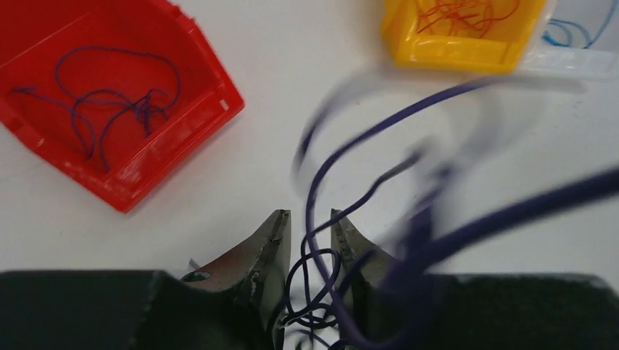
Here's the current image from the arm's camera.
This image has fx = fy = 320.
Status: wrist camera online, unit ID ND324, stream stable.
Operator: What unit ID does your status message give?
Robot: The status message gives the unit ID as ND324.
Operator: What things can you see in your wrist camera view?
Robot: I can see a red bin, a yellow bin, a clear or white container, purple, orange and blue cords, and dark gripper fingers.
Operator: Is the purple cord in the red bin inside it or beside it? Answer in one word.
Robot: Inside
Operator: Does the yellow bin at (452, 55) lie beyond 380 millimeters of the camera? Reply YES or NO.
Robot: NO.
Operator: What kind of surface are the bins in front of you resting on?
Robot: They are resting on a plain, pale grey or white surface.
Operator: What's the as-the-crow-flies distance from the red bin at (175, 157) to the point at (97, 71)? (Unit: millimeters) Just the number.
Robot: 119
